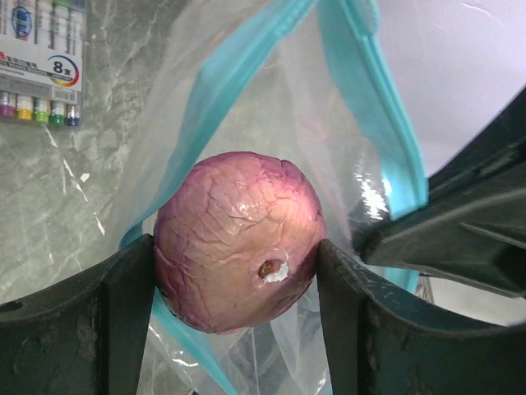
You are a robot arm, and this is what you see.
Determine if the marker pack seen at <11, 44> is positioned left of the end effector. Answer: yes
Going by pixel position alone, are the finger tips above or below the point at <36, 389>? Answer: above
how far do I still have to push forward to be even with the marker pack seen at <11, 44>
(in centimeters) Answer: 17.5 centimeters
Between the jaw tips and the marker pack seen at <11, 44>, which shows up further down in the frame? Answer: the jaw tips
